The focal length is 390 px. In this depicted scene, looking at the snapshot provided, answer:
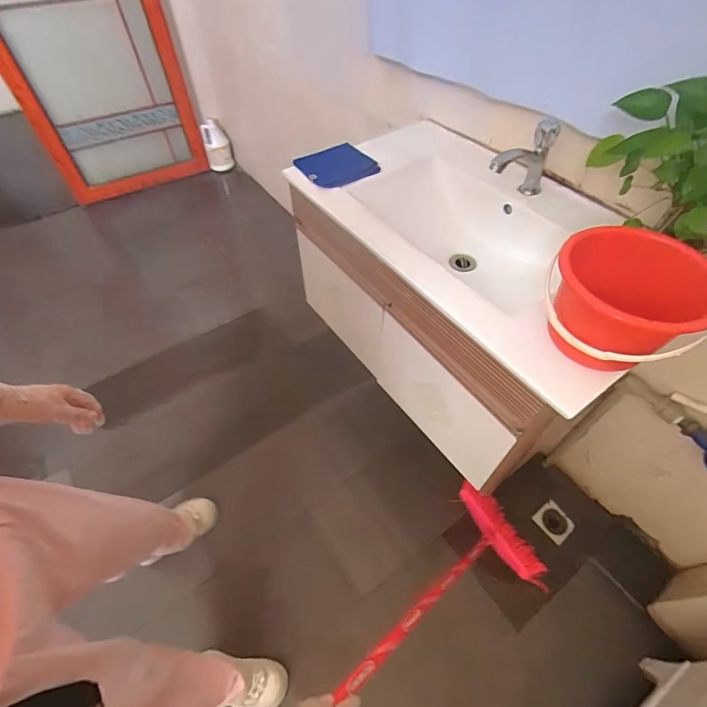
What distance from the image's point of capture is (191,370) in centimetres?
233.1

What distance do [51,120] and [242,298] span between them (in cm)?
131.0

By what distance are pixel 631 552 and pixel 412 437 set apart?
2.362 ft

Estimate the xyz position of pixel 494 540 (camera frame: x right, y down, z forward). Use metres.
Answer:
(0.411, 0.545, 1.125)

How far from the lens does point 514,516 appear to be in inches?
50.87

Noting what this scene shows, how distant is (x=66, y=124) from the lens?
6.688 feet

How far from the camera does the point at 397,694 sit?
1.060 meters

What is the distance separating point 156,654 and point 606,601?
1.144 m

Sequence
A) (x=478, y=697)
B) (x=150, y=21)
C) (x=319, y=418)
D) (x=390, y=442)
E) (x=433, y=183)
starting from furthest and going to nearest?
(x=150, y=21), (x=319, y=418), (x=390, y=442), (x=478, y=697), (x=433, y=183)

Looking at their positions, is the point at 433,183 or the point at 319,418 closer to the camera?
the point at 433,183

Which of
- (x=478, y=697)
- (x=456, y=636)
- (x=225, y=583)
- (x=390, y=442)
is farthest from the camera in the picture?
(x=390, y=442)

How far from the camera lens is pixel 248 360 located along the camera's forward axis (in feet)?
7.266

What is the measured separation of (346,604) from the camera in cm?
119.7

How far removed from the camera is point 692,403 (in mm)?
822

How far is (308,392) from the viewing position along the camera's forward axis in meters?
2.204

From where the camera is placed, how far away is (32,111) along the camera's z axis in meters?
1.999

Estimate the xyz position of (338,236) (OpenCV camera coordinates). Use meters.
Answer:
(-0.032, -0.253, 0.838)

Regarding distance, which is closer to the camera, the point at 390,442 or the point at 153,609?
the point at 153,609

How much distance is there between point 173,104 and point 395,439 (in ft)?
7.592

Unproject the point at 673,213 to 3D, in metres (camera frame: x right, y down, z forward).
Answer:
(0.502, -0.220, 0.607)

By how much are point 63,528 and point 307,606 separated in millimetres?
889

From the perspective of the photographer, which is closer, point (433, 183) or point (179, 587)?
point (433, 183)

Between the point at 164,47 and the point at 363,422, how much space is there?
2374 mm
